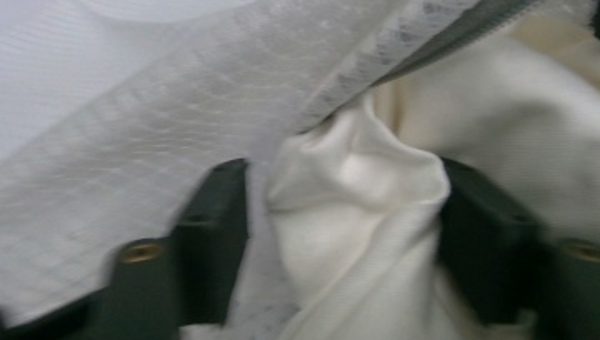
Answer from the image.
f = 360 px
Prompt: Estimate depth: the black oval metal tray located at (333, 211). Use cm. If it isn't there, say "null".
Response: null

Prompt: How far does the camera sit from the garment located at (347, 199)? Use cm. If it isn't there, say "null".
Response: 9.4

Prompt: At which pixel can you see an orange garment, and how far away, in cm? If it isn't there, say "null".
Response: null

